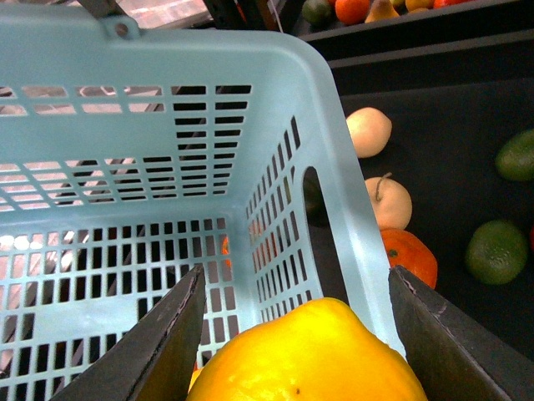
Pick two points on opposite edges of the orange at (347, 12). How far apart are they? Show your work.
Physical size ≈ 8.4 cm
Opposite edges: (335, 12), (367, 12)
Apparent size = 367 - 335 = 32 px
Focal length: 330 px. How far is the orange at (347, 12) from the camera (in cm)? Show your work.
Depth = focal length · physical size / apparent size = 330 · 8.4 / 32 = 86.6 cm
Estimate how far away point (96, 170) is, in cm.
27.3
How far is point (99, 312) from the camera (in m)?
0.304
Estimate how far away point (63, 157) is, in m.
0.253
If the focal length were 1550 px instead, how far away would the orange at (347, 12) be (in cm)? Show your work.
Depth = focal length · physical size / apparent size = 1550 · 8.4 / 32 = 406.9 cm
